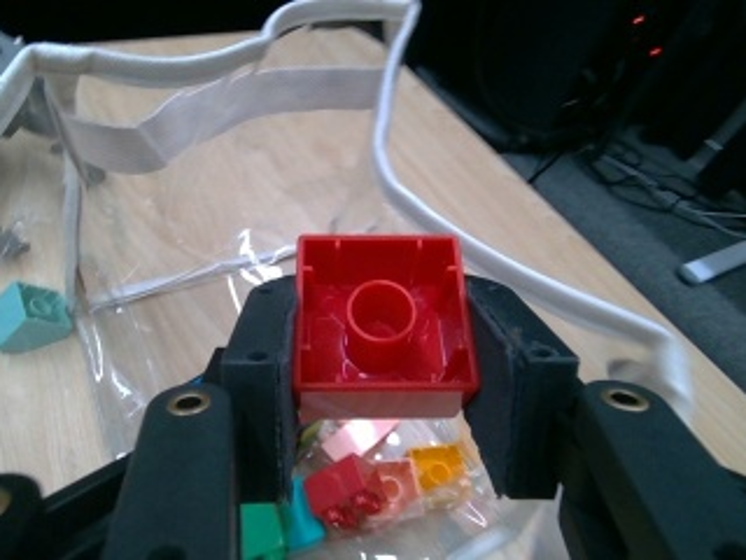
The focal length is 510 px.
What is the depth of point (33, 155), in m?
0.412
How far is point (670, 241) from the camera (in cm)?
165.3
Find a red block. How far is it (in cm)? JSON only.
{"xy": [385, 355], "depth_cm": 9.1}
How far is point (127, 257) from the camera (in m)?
0.368
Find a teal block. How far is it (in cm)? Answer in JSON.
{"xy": [29, 320], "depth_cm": 28.8}
